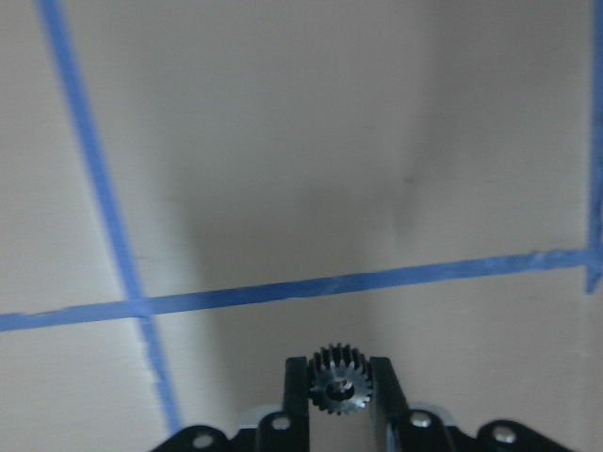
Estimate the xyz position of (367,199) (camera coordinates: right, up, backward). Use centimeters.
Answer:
(3.2, 1.4, -21.9)

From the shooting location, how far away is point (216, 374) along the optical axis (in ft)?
0.81

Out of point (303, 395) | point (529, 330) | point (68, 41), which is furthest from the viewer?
point (529, 330)

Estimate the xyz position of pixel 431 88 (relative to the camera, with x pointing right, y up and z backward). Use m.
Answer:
(0.059, 0.065, -0.204)

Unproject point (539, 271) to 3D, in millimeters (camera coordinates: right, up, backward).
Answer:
(124, -23, -230)

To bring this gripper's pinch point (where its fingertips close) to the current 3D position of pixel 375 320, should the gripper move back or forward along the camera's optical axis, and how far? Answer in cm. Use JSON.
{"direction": "forward", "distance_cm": 7.8}

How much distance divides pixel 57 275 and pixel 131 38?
127 millimetres

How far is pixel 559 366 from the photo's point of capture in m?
0.25

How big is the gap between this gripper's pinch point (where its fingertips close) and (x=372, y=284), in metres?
0.08

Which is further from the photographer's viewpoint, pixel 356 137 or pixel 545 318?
pixel 545 318

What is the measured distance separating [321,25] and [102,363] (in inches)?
8.35

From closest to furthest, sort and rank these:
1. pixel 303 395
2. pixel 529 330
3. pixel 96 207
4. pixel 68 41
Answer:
pixel 303 395
pixel 68 41
pixel 96 207
pixel 529 330

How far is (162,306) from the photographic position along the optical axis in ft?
0.77

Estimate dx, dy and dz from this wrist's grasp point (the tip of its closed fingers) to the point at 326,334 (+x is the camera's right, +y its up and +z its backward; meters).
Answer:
(0.000, -0.002, -0.080)

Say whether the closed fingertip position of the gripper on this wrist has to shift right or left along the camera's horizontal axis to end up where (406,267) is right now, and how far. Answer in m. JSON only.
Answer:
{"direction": "right", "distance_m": 0.041}

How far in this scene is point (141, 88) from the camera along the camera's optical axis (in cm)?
20.4

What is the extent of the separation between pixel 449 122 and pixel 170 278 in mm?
162

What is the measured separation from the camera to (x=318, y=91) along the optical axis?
0.20 metres

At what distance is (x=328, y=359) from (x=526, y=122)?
14.9 centimetres

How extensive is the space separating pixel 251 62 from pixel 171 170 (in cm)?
6.5

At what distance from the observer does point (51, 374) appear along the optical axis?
247mm

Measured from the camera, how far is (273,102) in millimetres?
206

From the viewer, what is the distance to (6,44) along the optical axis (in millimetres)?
198

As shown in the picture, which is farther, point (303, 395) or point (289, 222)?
point (289, 222)

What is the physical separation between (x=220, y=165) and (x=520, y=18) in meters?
0.15

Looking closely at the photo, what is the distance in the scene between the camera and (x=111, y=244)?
0.23m

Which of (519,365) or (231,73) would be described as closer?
(231,73)
